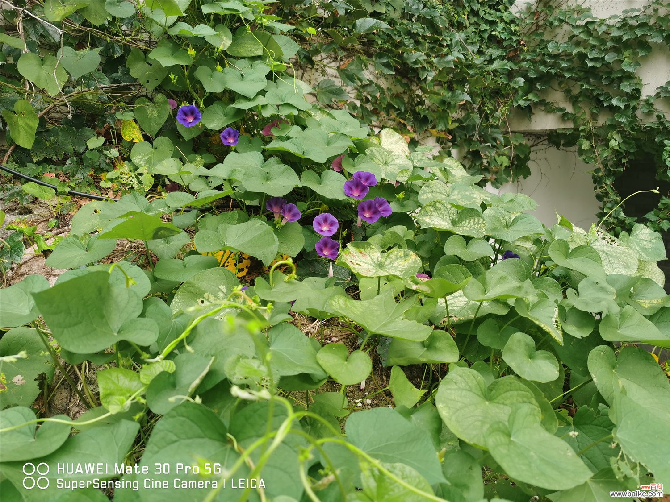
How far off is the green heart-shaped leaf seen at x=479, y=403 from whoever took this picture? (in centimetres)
around 48.3 centimetres

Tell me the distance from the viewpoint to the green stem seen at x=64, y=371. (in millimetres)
around 539 millimetres

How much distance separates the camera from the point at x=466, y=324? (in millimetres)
around 675 millimetres

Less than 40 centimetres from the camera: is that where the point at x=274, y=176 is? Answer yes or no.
no

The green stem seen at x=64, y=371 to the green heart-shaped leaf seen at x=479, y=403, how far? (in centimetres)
around 46.2 centimetres

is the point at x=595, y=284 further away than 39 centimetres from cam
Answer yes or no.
yes

